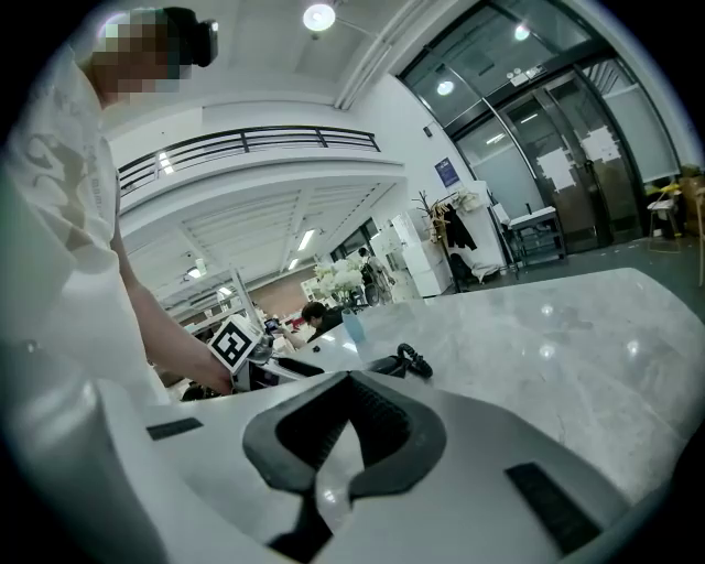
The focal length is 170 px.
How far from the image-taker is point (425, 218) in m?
2.69

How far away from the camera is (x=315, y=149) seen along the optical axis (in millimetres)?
1842

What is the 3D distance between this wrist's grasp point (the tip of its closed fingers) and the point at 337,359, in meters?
0.43

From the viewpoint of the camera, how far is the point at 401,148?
2.52 m

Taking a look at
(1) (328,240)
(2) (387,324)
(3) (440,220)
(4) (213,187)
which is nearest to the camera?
(2) (387,324)

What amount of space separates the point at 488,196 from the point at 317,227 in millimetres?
3338

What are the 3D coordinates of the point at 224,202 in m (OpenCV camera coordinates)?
(-1.438, -0.925, 1.483)

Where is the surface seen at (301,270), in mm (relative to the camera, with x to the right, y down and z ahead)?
(-1356, -374, 4276)

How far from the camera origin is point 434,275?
104.17 inches

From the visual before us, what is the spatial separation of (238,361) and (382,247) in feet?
11.02

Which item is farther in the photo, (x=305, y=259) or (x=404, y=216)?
(x=305, y=259)

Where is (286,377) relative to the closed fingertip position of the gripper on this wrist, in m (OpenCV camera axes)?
(-0.092, 0.086, 0.116)

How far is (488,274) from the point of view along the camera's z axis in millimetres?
2186

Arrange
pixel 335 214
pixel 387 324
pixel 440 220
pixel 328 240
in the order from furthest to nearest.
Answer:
1. pixel 328 240
2. pixel 335 214
3. pixel 440 220
4. pixel 387 324

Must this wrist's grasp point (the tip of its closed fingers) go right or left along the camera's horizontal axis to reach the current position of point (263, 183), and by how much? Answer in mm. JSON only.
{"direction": "left", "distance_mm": 995}

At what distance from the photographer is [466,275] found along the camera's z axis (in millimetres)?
2388

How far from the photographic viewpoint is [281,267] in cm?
396.4

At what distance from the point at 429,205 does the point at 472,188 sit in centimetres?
79.8

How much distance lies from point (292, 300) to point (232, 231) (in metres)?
2.20

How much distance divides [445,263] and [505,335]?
2955mm

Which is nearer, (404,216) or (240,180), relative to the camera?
(240,180)

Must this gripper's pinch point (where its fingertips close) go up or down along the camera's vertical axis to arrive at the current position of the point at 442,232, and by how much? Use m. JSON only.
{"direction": "up", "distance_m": 0.861}

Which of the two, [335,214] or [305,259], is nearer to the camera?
[335,214]

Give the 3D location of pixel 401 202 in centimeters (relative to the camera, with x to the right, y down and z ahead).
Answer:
(95.7, -162.1, 301.0)

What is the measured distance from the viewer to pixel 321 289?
45.3 cm

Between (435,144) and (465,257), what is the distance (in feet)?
6.39

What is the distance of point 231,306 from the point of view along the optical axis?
55.66 inches
